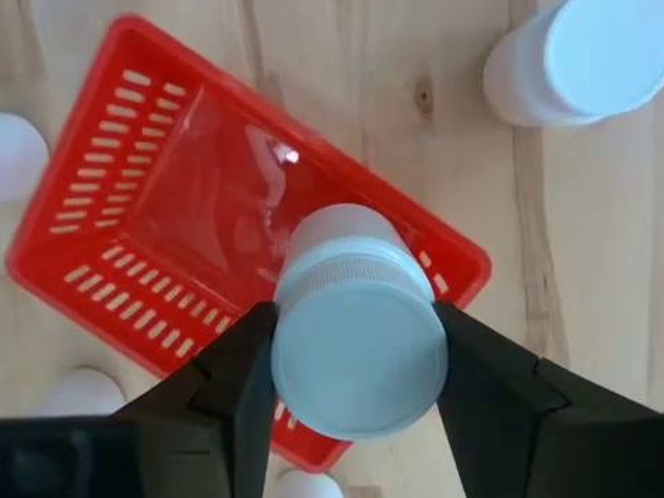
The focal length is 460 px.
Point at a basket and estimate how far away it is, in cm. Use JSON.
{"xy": [140, 210], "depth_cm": 22.3}
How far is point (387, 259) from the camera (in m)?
0.10
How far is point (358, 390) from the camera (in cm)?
9.0
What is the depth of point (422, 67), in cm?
19.3
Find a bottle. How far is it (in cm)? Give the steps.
Position in the image: (359, 337)
Edge pixels: (277, 322), (441, 322)
Size in pixels = 441 − 277 = 164 px
True size ≈ 3.1 cm
Distance = focal length × true size ÷ size in pixels = 460 × 3.1 ÷ 164 = 8.7 cm
